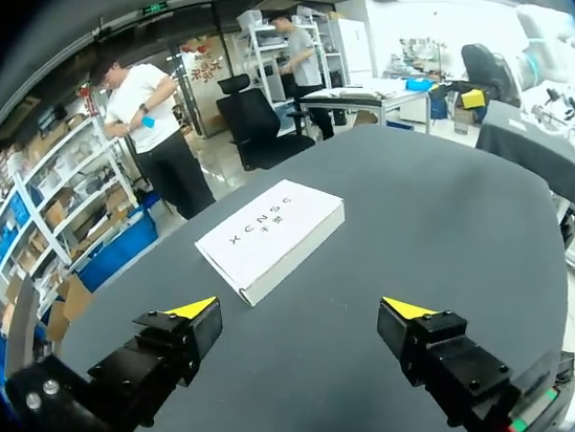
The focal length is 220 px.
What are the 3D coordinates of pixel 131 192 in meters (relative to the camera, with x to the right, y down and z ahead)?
(-1.644, -0.265, 1.891)

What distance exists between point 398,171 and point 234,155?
2928 mm

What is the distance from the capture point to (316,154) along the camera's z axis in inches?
23.31

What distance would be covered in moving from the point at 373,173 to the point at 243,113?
1.498m

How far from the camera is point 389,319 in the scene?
88 mm

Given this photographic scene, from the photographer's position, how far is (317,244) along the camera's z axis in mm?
322

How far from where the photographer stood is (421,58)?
2.881 m

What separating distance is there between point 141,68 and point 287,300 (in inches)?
48.26

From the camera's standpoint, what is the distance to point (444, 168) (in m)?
0.410

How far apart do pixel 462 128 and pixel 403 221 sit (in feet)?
10.754

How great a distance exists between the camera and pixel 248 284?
252 mm

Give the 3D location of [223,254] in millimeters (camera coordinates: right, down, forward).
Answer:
(-92, 54, 305)

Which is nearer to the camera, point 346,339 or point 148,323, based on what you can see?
point 148,323

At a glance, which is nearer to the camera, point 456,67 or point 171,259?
point 171,259

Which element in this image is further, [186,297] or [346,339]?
[186,297]

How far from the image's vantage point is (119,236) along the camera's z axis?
162.7 cm

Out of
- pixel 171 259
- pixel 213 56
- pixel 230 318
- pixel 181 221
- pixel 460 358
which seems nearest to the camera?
pixel 460 358

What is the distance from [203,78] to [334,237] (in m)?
3.005

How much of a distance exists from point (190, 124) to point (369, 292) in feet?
10.801

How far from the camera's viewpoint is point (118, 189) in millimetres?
1927

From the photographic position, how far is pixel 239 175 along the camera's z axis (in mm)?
2461

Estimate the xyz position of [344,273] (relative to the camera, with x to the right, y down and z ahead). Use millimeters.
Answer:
(74, 75, 277)

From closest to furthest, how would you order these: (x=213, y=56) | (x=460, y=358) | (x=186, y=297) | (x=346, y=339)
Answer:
(x=460, y=358)
(x=346, y=339)
(x=186, y=297)
(x=213, y=56)
